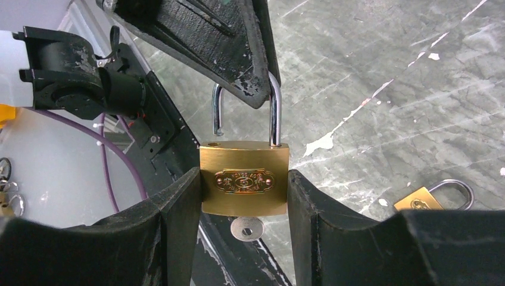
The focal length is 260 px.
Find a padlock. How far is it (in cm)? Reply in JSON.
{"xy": [244, 166], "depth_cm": 13.5}
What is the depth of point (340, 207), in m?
0.09
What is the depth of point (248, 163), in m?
0.13
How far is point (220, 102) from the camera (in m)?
0.14
